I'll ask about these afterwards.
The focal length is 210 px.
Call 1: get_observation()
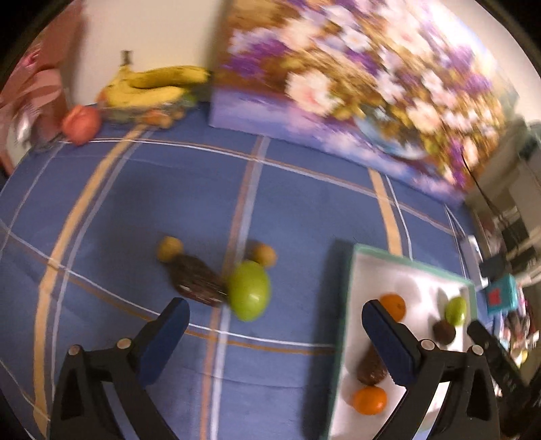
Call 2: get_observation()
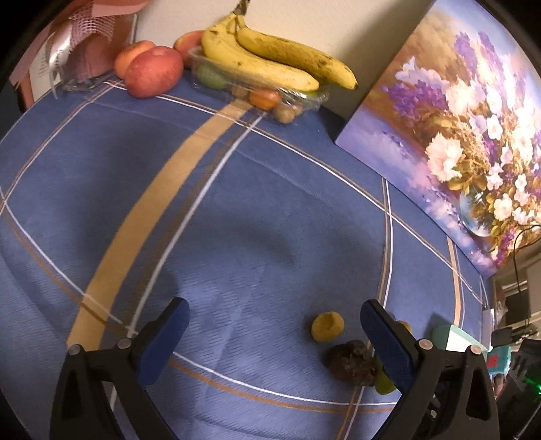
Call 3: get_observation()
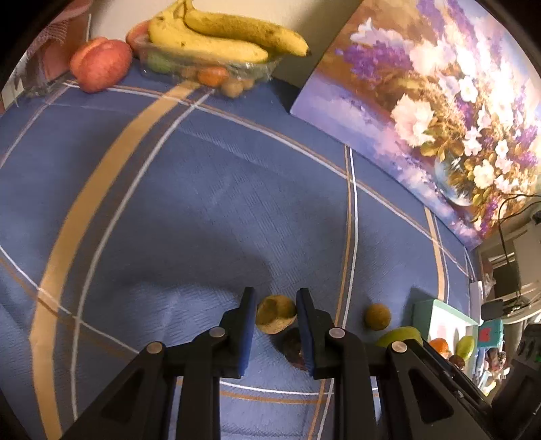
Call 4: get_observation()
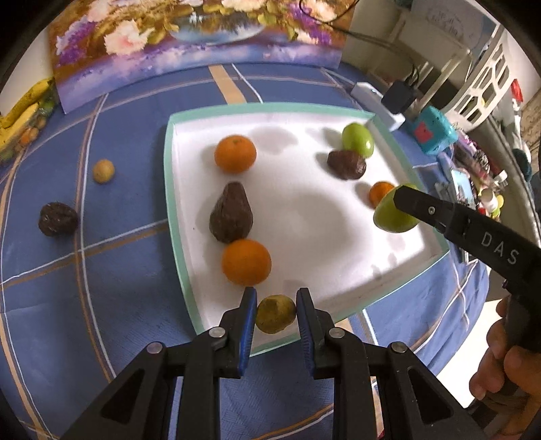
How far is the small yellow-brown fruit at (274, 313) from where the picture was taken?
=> 113 mm.
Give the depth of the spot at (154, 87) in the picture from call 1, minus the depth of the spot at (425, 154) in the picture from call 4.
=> -70 mm.
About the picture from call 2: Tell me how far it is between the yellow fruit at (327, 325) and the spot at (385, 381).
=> 85 mm.
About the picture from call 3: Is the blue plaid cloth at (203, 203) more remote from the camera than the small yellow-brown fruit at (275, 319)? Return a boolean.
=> True
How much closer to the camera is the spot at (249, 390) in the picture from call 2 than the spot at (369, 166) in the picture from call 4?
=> 125 mm.
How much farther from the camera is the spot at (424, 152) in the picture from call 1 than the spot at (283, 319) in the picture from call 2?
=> 144 mm.
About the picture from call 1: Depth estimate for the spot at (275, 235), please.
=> 227 mm.
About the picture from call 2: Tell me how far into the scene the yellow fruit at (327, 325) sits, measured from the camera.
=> 138 mm.
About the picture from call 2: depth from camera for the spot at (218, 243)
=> 149 mm.
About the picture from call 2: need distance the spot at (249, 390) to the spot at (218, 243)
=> 111 mm.
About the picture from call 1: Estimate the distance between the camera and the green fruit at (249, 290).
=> 164 mm.
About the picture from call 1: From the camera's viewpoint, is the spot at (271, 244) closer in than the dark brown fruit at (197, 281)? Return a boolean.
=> False
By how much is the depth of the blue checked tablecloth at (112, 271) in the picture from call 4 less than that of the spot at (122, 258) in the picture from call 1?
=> 37 mm.
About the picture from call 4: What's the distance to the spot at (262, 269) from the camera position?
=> 143 mm.
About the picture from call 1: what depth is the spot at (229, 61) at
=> 217 mm.
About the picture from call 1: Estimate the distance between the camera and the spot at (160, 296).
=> 171 mm.
